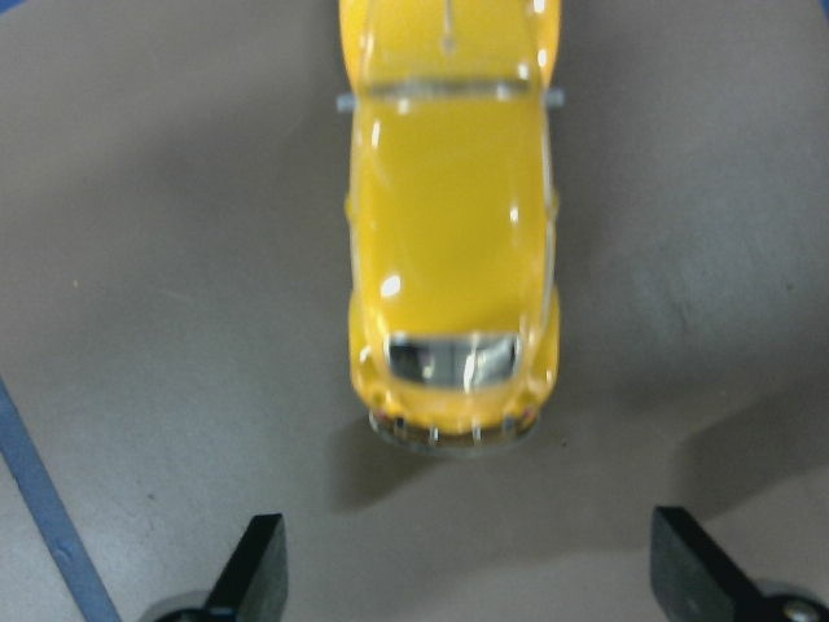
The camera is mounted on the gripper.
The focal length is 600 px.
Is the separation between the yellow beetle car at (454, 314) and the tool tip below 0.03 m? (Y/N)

N.

